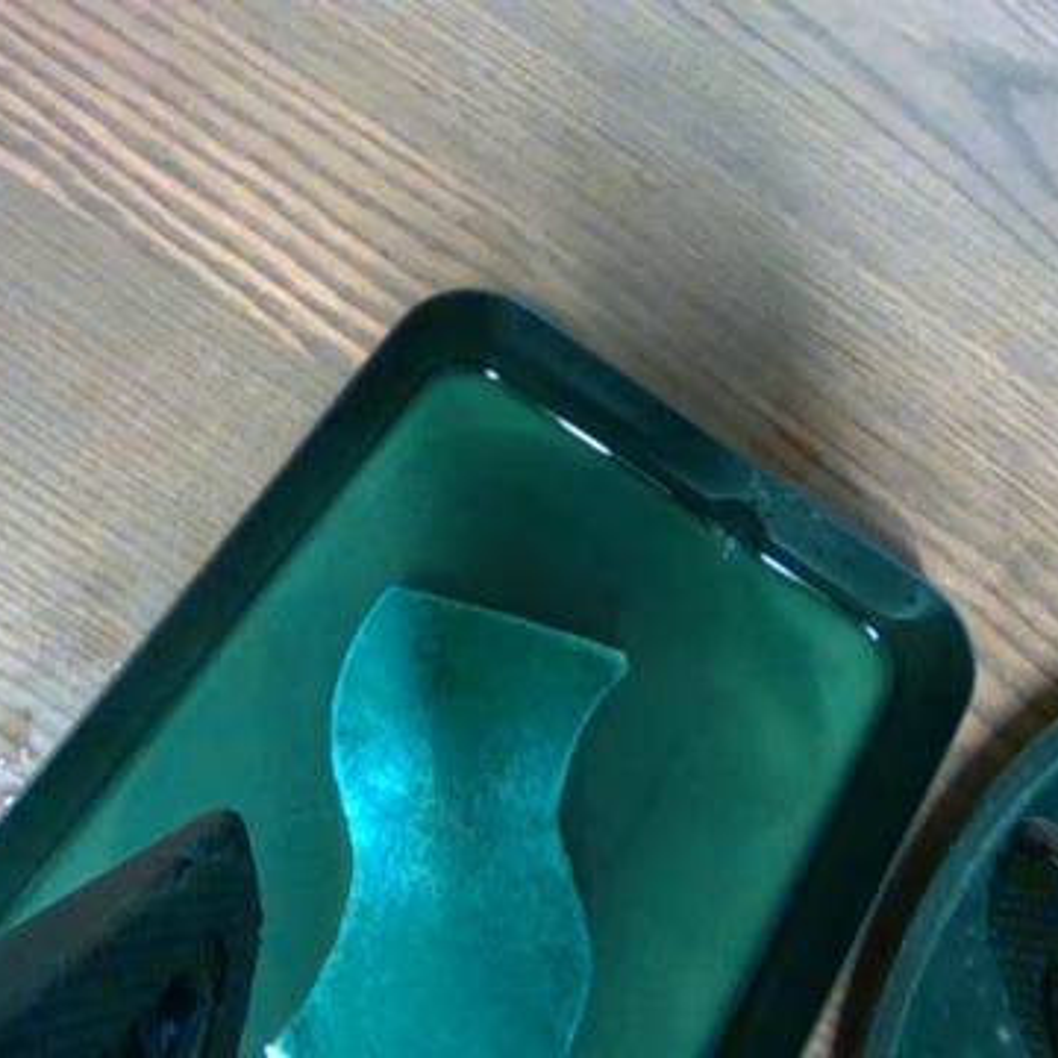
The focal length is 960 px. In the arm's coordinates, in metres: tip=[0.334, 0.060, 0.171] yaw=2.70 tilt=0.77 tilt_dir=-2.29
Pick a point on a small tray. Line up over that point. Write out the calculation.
Small tray: pixel (498, 483)
Going straight down, the gripper lands at: (467, 828)
Gap right in the image ≈ 0.007 m
Gap up in the image ≈ 0.098 m
Image right, in the arm's axes = (cos(yaw), sin(yaw)) = (cos(2.70), sin(2.70)) = (-0.904, 0.427)
Image up, in the arm's axes = (-sin(yaw), cos(yaw)) = (-0.427, -0.904)
Move = gap right × image right + gap up × image up = 0.007 × (-0.904, 0.427) + 0.098 × (-0.427, -0.904) = (-0.048, -0.086) m
Target = tip + move = (0.334, 0.060) + (-0.048, -0.086) = (0.286, -0.026) m
Distance to move = √((-0.048)² + (-0.086)²) = 0.098 m
Lined up before the move (within 0.02 m)? 0.098 ≥ 0.02, so no
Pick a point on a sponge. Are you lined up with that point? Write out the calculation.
Sponge: pixel (474, 689)
Going straight down, the gripper lands at: (467, 828)
Gap right in the image ≈ 0.001 m
Gap up in the image ≈ 0.034 m
Image right, in the arm's axes = (cos(yaw), sin(yaw)) = (cos(2.70), sin(2.70)) = (-0.904, 0.427)
Image up, in the arm's axes = (-sin(yaw), cos(yaw)) = (-0.427, -0.904)
Move = gap right × image right + gap up × image up = 0.001 × (-0.904, 0.427) + 0.034 × (-0.427, -0.904) = (-0.015, -0.030) m
Target = tip + move = (0.334, 0.060) + (-0.015, -0.030) = (0.319, 0.030) m
Distance to move = √((-0.015)² + (-0.030)²) = 0.034 m
Lined up (within 0.02 m)? 0.034 ≥ 0.02, so no
